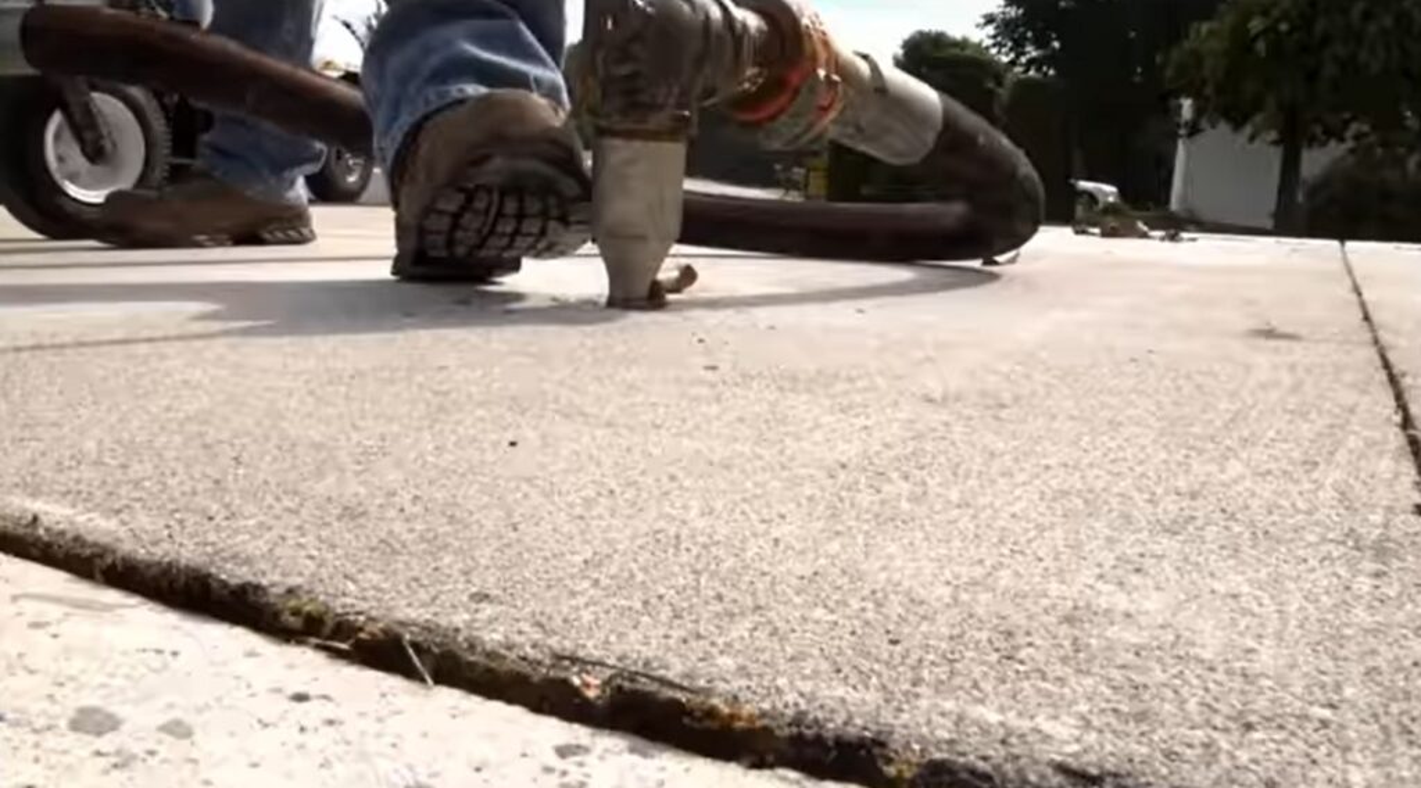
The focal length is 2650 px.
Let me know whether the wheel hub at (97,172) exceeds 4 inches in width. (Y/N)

Y

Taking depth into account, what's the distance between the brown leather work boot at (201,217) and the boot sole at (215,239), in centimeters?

About 6.7 centimeters

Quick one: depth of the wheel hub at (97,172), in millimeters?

About 3905 millimeters

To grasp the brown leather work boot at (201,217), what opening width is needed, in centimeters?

About 9.5 centimeters

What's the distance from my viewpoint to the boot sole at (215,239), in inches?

About 142.2 inches

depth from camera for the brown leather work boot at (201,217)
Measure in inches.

About 139.8 inches

